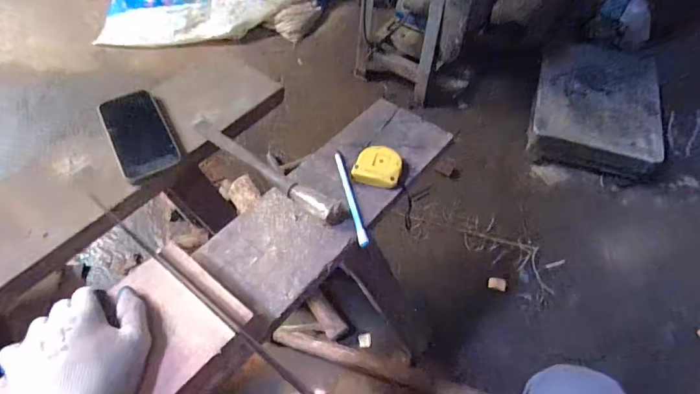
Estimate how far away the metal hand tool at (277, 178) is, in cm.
55.0
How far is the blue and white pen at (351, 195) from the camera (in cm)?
53.4
